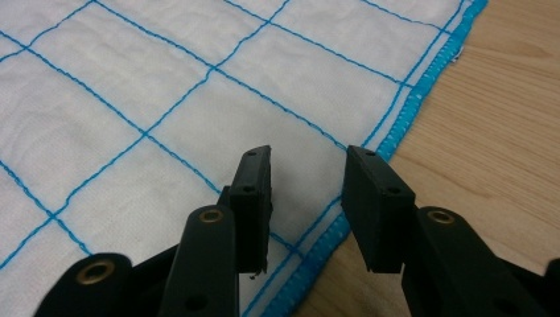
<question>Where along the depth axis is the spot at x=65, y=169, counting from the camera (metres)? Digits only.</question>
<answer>0.12</answer>
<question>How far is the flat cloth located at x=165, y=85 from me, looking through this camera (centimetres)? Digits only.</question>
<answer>14</answer>
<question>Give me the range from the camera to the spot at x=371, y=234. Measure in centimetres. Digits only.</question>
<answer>7</answer>
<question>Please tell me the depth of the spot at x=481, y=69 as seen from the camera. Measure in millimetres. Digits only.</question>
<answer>144</answer>
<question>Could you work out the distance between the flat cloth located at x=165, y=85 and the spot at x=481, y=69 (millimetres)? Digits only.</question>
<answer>159</answer>
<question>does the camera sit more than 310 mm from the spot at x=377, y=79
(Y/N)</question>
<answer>N</answer>
